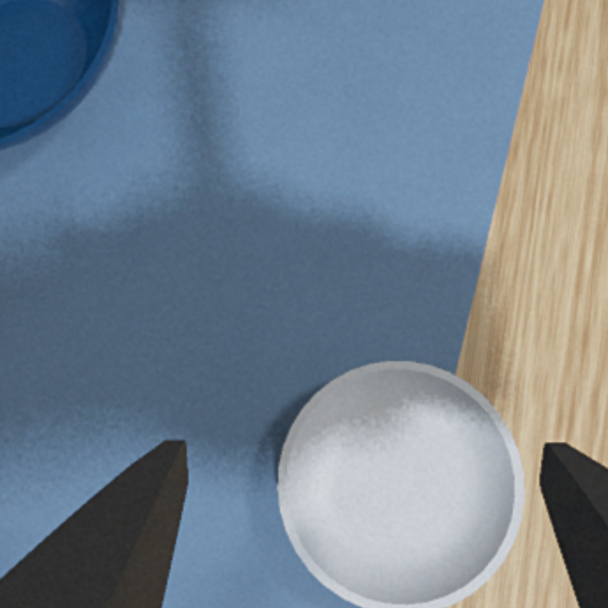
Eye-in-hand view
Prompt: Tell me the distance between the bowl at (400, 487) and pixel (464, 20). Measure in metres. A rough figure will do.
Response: about 0.20 m

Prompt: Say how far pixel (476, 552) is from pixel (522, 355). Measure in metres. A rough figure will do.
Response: about 0.07 m

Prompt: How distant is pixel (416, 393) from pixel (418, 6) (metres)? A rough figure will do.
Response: about 0.17 m

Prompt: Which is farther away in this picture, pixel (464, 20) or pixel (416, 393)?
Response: pixel (464, 20)

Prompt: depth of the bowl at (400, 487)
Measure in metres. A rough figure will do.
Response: about 0.26 m

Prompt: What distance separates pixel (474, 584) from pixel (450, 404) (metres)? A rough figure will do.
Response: about 0.06 m

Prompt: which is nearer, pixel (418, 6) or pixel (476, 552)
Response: pixel (476, 552)

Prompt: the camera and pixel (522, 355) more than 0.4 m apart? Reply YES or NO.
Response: NO

